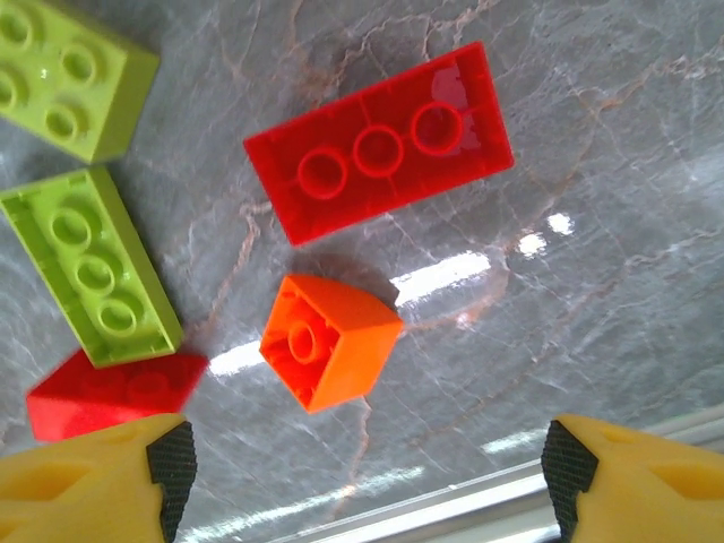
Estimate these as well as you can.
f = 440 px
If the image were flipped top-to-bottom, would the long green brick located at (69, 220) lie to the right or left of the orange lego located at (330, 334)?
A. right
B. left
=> B. left
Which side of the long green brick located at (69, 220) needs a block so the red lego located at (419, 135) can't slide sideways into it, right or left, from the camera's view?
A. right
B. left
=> A. right
